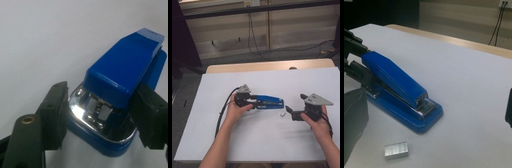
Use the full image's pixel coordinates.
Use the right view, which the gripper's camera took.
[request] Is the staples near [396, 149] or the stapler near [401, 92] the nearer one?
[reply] The staples.
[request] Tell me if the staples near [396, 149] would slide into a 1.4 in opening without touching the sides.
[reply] Yes.
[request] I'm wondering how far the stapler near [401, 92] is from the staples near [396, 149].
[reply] 6.4 cm.
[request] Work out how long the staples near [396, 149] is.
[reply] 2.4 cm.
